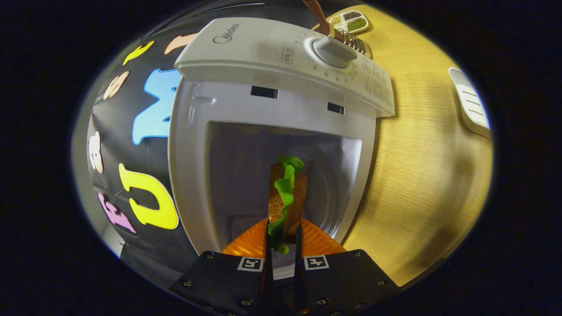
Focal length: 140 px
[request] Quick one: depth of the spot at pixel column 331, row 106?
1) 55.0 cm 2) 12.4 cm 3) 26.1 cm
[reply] 2)
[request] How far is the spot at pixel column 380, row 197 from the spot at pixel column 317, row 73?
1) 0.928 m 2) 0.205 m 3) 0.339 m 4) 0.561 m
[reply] 2)
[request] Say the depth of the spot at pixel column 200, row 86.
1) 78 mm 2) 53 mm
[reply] 1)
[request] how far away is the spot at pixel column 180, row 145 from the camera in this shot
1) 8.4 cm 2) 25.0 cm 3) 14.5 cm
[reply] 1)
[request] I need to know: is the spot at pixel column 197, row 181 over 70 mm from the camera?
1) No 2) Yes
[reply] 2)
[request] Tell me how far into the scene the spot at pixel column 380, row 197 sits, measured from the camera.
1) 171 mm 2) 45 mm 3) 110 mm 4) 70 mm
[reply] 1)
